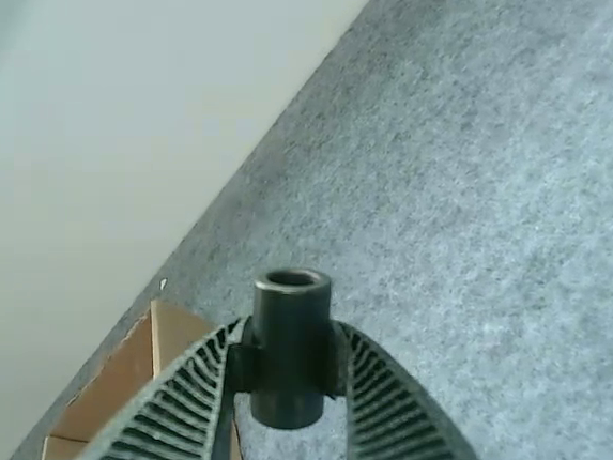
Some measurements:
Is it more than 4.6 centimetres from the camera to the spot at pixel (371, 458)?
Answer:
Yes
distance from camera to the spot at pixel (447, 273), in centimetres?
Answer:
I'd say 22.1 centimetres.
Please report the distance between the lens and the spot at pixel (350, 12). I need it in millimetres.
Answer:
Close to 409 millimetres.
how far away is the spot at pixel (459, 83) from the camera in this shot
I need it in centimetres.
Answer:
The depth is 27.6 centimetres.
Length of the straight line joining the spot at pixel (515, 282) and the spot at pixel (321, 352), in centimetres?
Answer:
11.3 centimetres
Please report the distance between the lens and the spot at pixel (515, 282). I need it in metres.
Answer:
It's about 0.195 metres away.
